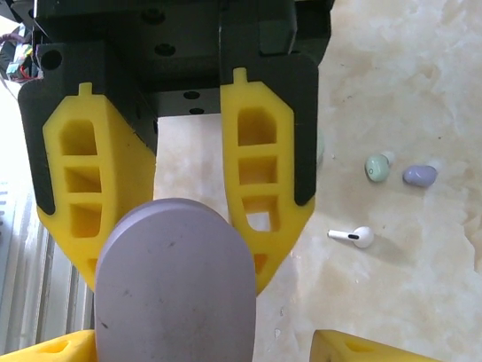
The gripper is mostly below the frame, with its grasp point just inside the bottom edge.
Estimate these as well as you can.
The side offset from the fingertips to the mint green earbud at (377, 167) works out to 14cm to the right.
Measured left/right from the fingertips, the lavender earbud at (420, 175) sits 16cm to the right.
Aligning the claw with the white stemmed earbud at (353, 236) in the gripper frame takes 11cm to the right and 6cm down.
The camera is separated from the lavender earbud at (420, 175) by 26cm.
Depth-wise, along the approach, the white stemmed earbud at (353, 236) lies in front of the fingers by 16cm.
